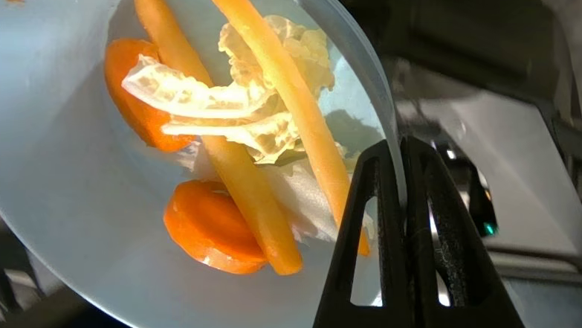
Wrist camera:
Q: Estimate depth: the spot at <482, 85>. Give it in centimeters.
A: Estimated at 42.6cm.
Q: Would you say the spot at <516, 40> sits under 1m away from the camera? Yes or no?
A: Yes.
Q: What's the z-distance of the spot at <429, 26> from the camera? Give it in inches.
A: 16.7in, roughly.
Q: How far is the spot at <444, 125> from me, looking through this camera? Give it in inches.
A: Somewhere near 19.0in.
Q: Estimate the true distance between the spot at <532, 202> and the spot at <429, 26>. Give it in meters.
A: About 0.281m, straight-line.
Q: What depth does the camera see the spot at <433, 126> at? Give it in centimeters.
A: Estimated at 48.9cm.
